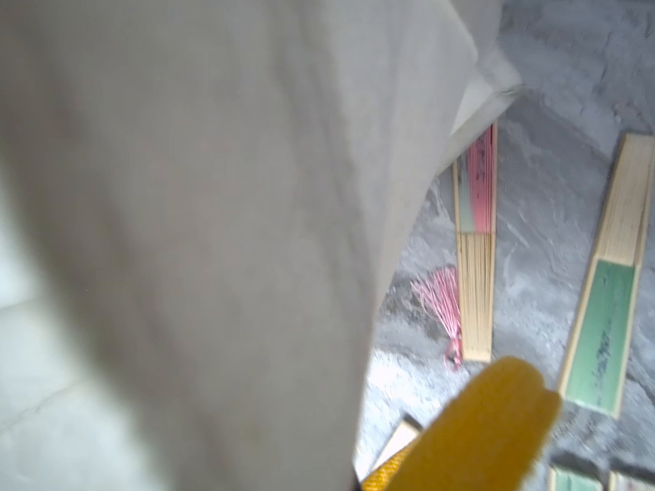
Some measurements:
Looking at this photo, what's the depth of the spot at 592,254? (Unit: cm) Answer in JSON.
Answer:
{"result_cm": 26.0}
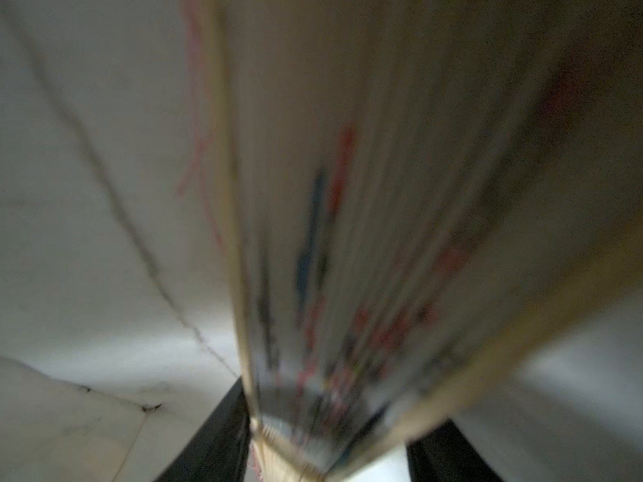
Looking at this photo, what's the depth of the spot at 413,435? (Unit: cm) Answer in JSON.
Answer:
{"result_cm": 7.8}
